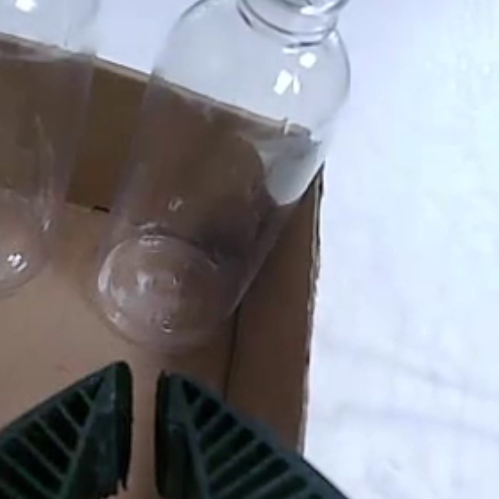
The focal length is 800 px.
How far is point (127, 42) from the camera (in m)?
0.327
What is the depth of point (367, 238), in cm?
29.7
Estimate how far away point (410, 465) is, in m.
0.242
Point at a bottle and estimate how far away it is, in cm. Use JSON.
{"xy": [245, 95], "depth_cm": 16.3}
